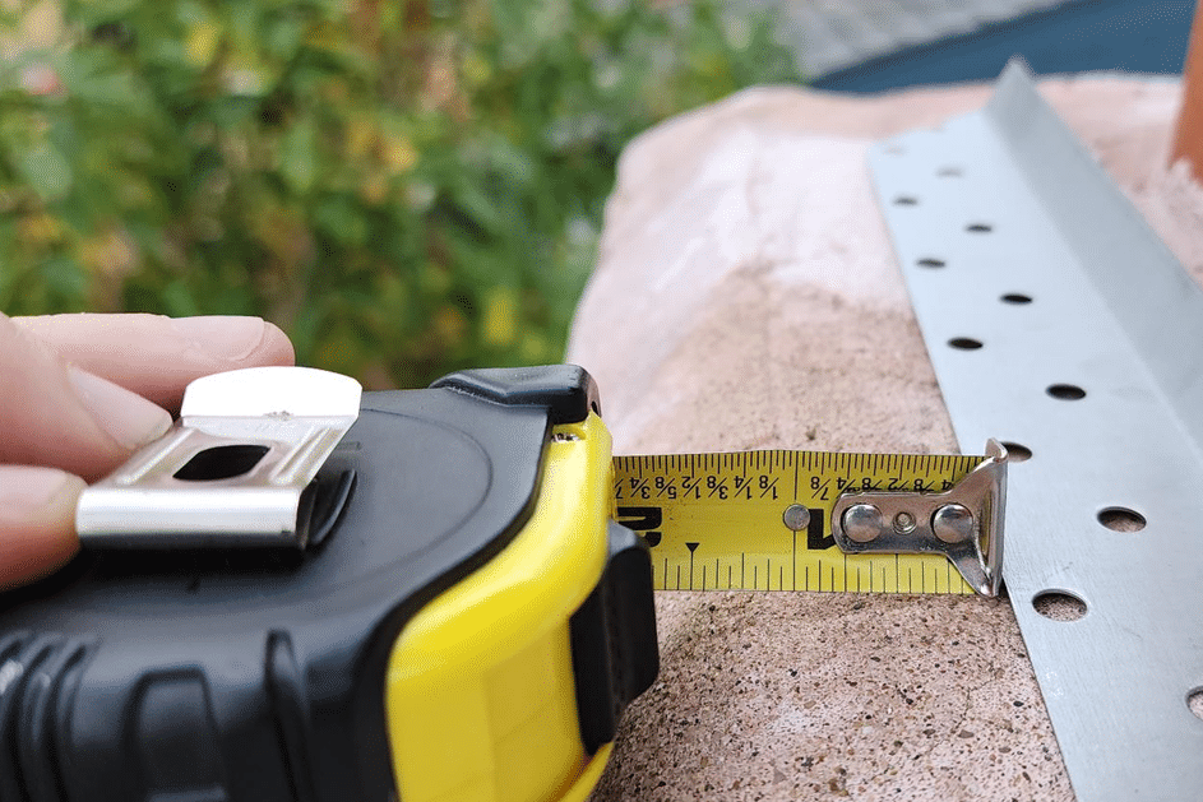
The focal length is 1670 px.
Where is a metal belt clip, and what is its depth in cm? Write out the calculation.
Location: (228, 467)
Opposite edges: (82, 541), (356, 402)
Size in pixels = √((356 − 82)² + (541 − 402)²) = 307 px
Physical size ≈ 3.0 cm
Depth = focal length × physical size ÷ size in pixels = 1670 × 3.0 ÷ 307 = 16.3 cm
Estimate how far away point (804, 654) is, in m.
0.190
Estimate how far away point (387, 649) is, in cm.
14.4
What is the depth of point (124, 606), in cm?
14.8
